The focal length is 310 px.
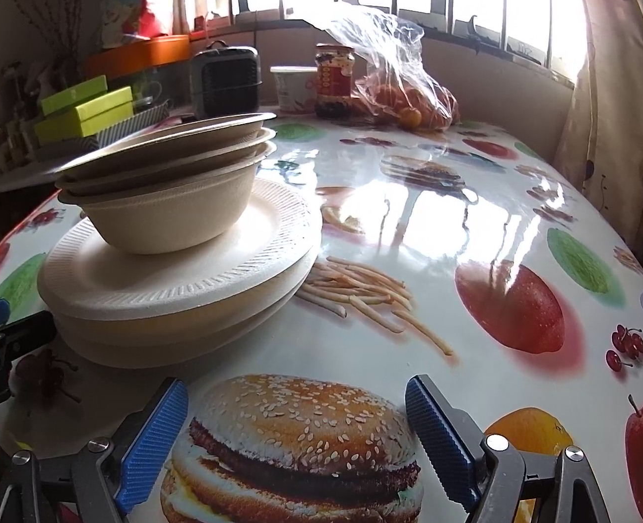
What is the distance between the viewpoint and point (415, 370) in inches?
4.92

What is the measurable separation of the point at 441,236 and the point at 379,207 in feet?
0.176

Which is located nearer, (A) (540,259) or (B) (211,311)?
(B) (211,311)

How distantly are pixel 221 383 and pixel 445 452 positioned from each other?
0.300 ft

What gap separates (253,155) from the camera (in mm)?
134

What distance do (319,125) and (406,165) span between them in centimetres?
18.6

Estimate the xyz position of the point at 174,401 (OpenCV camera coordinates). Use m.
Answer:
(-0.052, 0.049, 0.091)

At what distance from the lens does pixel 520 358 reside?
129 mm

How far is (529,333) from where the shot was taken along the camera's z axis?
0.142 metres

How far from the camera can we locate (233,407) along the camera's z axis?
0.108 m

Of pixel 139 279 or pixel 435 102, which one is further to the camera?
pixel 435 102

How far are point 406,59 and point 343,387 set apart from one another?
59.2 cm

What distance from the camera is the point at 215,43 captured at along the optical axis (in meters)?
0.417

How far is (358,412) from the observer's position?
0.356 ft

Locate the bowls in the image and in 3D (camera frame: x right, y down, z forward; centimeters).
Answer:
(176, 192), at (-5.7, -2.9, 11.0)

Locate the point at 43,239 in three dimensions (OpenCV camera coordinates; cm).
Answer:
(-26.7, -3.2, 20.6)

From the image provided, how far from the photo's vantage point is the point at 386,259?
0.185 metres

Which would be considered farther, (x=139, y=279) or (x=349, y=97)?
(x=349, y=97)
